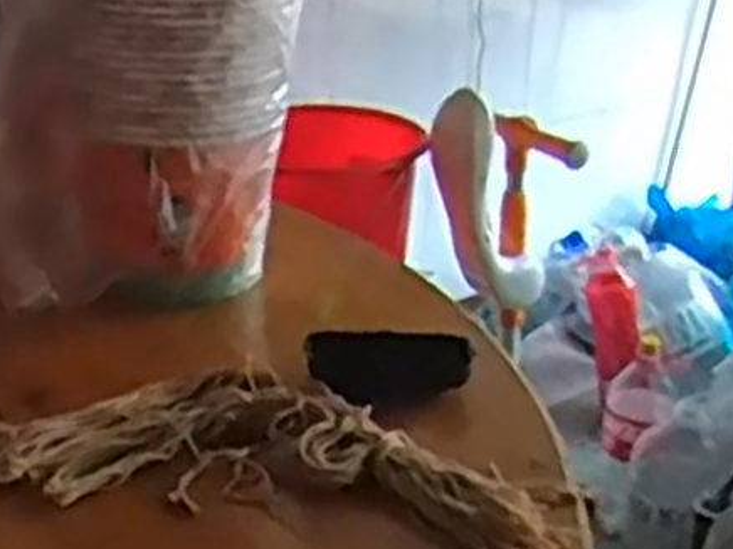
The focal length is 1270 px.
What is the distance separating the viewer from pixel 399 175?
5.905 feet

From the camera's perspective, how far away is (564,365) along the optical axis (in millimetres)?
2591

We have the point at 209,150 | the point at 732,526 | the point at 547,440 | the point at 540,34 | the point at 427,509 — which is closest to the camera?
the point at 427,509

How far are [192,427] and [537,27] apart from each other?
1.992m

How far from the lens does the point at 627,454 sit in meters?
1.883

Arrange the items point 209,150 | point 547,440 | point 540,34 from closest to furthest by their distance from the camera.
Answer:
point 547,440 → point 209,150 → point 540,34

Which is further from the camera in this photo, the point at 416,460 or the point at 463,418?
the point at 463,418

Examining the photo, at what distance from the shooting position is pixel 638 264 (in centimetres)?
239.4

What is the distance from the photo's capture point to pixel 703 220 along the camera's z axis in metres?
2.871

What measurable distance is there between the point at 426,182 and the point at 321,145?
0.170m

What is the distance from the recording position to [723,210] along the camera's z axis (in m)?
2.861

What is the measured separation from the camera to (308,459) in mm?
727

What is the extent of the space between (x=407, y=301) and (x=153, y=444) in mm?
314

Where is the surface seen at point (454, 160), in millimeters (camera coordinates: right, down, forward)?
(118, -153, 1724)

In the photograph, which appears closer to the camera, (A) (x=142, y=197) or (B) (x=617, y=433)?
(A) (x=142, y=197)

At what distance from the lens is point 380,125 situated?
6.014ft

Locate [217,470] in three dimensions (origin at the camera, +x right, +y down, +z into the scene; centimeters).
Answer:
(-8.7, 11.5, 73.6)

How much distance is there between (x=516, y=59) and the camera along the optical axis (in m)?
2.646

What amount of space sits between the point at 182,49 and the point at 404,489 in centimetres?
34.4

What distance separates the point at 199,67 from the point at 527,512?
0.386 metres

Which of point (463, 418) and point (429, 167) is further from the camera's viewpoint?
point (429, 167)

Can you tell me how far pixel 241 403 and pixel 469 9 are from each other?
5.854 ft

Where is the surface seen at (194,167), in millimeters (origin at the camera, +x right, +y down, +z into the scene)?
(-122, -76, 894)
